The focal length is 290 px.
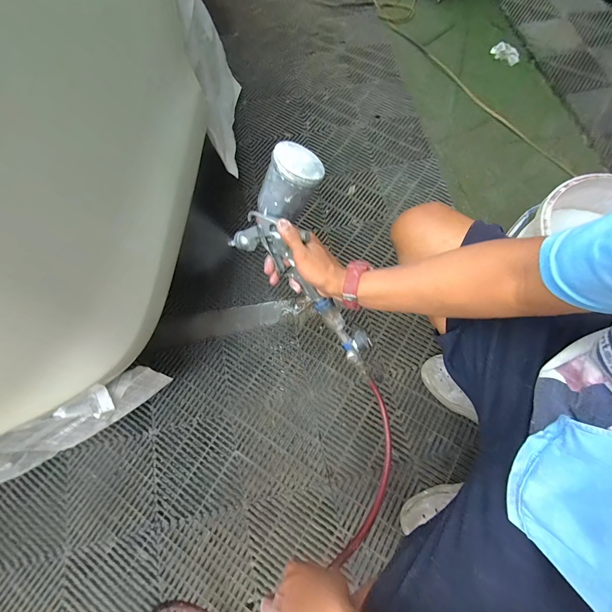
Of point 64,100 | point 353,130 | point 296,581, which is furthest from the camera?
point 353,130

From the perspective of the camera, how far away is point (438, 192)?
2.942 feet

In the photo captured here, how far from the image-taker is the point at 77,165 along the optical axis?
60.0 cm

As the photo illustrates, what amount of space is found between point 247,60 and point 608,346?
142.4 cm

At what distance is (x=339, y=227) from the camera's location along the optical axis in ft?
2.894

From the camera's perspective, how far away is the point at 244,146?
3.248 ft

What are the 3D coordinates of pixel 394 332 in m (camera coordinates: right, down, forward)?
(0.235, 0.070, 0.759)

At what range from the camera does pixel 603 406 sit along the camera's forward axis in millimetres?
273

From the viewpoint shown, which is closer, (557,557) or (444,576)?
(557,557)

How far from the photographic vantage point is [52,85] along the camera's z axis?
529 mm

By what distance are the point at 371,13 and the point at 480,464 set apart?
5.351ft

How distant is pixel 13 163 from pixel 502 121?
1.348 meters

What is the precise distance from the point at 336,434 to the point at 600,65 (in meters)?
1.549

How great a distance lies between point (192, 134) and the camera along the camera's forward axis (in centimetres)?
63.7

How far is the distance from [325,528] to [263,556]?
0.145 metres

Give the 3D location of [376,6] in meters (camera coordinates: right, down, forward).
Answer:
(0.298, -1.261, 1.202)

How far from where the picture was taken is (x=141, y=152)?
2.079 ft

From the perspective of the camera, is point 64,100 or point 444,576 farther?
point 64,100

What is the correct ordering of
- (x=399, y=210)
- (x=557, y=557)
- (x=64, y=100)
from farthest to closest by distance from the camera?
(x=399, y=210) → (x=64, y=100) → (x=557, y=557)

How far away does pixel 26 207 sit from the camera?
1.850ft

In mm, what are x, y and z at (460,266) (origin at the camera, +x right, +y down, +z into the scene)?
(192, -49, 354)

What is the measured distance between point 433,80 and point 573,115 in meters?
0.494

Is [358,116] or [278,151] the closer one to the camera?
[278,151]
